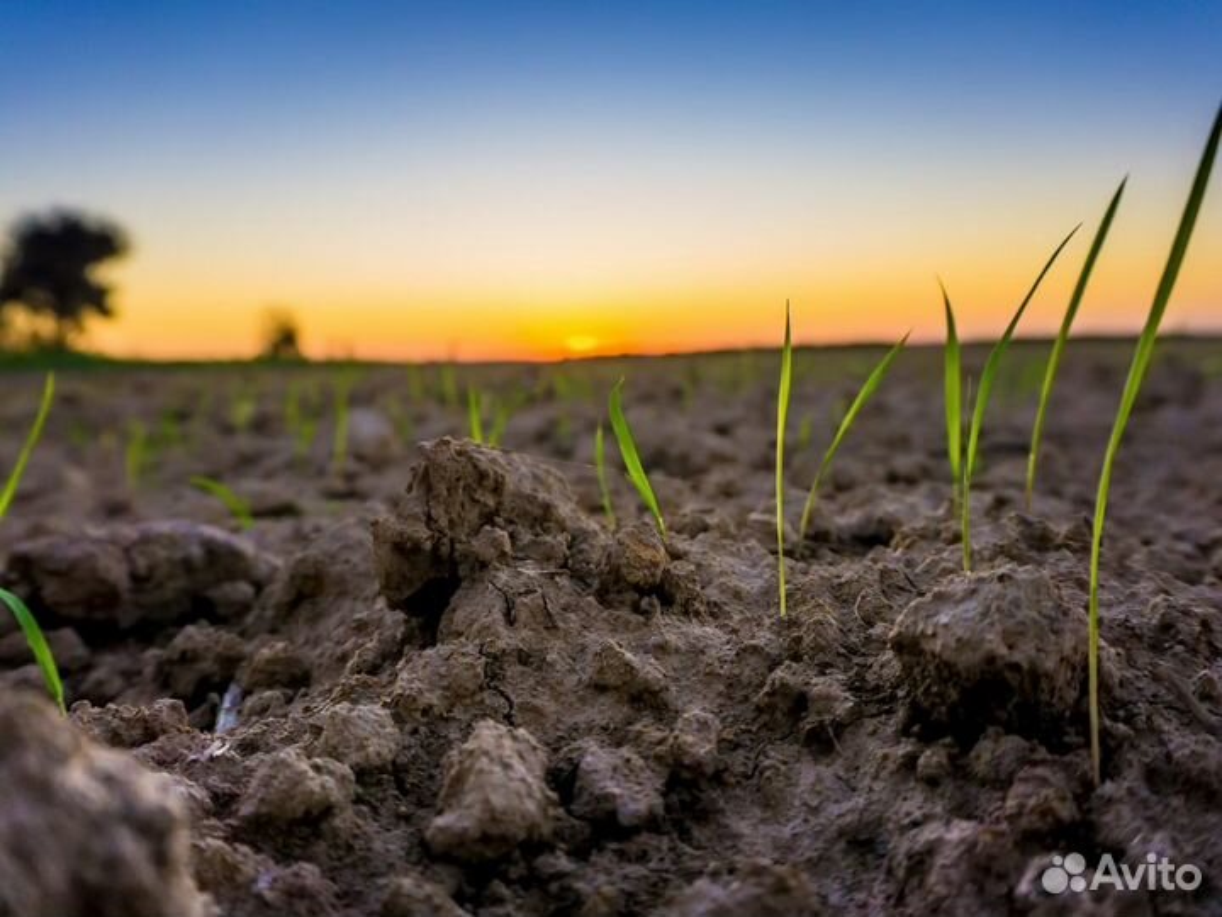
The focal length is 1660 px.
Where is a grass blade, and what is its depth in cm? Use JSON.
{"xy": [1122, 423], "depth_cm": 30.8}
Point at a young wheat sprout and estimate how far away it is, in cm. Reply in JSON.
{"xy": [983, 405], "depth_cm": 35.3}
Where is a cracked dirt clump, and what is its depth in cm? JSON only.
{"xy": [493, 795], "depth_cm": 29.3}
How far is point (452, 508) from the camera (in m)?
0.380
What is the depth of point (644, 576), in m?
0.366
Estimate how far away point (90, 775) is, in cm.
23.3
